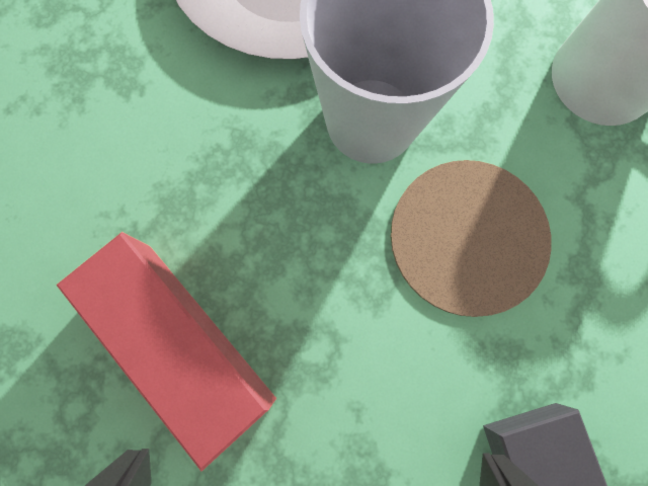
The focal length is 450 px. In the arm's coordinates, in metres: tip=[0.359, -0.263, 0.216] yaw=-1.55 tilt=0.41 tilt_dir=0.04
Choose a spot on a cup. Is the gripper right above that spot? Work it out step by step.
Cup: at (390, 66)
Where the gripper would land: (319, 390)
Error right in the image: about 0.040 m
Error up in the image: about 0.194 m
Image right, in the arm's axes = (cos(yaw), sin(yaw)) = (cos(-1.55), sin(-1.55)) = (0.021, -1.000)
Image up, in the arm's axes = (-sin(yaw), cos(yaw)) = (1.000, 0.021)
Move = error right * image right + error up * image up = 0.040 * (0.021, -1.000) + 0.194 * (1.000, 0.021) = (0.195, -0.036) m
Target = tip + move = (0.359, -0.263) + (0.195, -0.036) = (0.554, -0.299) m
Length of the move = sqrt(0.195^2 + (-0.036)^2) = 0.198 m
Lined up (within 0.02 m)? 0.198 >= 0.02, so no
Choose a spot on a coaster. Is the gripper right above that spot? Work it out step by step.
Coaster: at (471, 238)
Where the gripper would land: (319, 390)
Error right in the image: about 0.091 m
Error up in the image: about 0.090 m
Image right, in the arm's axes = (cos(yaw), sin(yaw)) = (cos(-1.55), sin(-1.55)) = (0.021, -1.000)
Image up, in the arm's axes = (-sin(yaw), cos(yaw)) = (1.000, 0.021)
Move = error right * image right + error up * image up = 0.091 * (0.021, -1.000) + 0.090 * (1.000, 0.021) = (0.092, -0.089) m
Target = tip + move = (0.359, -0.263) + (0.092, -0.089) = (0.451, -0.352) m
Length of the move = sqrt(0.092^2 + (-0.089)^2) = 0.128 m
Lined up (within 0.02 m)? 0.128 >= 0.02, so no
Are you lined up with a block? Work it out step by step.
Block: at (167, 347)
Where the gripper would land: (319, 390)
Error right in the image: about -0.075 m
Error up in the image: about 0.024 m
Image right, in the arm's axes = (cos(yaw), sin(yaw)) = (cos(-1.55), sin(-1.55)) = (0.021, -1.000)
Image up, in the arm's axes = (-sin(yaw), cos(yaw)) = (1.000, 0.021)
Move = error right * image right + error up * image up = -0.075 * (0.021, -1.000) + 0.024 * (1.000, 0.021) = (0.022, 0.076) m
Target = tip + move = (0.359, -0.263) + (0.022, 0.076) = (0.381, -0.187) m
Length of the move = sqrt(0.022^2 + 0.076^2) = 0.079 m
Lined up (within 0.02 m)? 0.079 >= 0.02, so no
